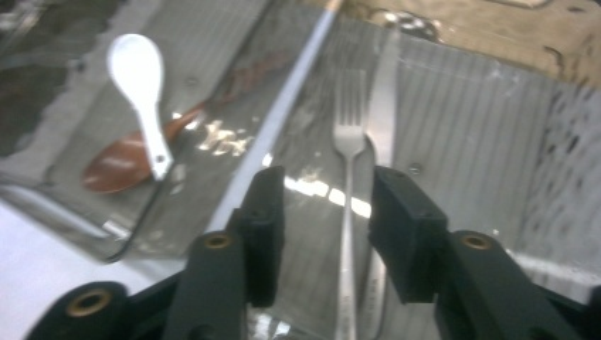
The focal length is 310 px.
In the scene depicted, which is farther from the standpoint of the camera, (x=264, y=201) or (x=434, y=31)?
(x=434, y=31)

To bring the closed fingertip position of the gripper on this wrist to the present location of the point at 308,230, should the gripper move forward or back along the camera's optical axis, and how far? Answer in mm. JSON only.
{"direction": "forward", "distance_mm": 100}

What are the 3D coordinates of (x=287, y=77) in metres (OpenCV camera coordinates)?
(-0.010, -0.074, 0.244)

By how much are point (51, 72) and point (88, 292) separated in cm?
29.3

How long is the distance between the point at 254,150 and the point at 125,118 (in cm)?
11.8

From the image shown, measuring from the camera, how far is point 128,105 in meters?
0.26

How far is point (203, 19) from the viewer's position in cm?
27.6

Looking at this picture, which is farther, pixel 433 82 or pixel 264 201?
pixel 433 82

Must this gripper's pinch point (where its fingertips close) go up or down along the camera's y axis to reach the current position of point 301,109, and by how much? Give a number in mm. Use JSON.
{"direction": "up", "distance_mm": 40}

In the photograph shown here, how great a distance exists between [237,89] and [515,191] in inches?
7.59

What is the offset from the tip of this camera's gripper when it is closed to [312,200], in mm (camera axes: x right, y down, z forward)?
(0, 15, 106)

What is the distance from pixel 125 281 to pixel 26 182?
5.08 inches

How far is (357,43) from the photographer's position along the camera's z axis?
0.25 m

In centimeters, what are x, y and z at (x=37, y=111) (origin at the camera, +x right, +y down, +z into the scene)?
(-23.0, -5.2, 26.7)

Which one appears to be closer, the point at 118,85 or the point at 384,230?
the point at 384,230

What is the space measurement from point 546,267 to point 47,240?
337mm

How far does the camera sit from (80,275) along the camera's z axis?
8.96 inches

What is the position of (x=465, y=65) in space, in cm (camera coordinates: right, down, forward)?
(12.7, -8.0, 23.5)

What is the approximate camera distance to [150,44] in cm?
25.1

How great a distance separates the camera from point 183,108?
0.831ft

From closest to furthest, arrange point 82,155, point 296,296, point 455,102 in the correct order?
point 296,296 < point 455,102 < point 82,155

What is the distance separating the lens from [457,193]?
20.8cm

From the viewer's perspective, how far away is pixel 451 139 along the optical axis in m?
0.22

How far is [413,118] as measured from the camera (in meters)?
0.23

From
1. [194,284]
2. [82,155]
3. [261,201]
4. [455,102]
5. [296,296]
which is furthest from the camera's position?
[82,155]

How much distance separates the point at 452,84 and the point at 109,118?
279 millimetres

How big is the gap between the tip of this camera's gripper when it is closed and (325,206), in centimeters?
10.6
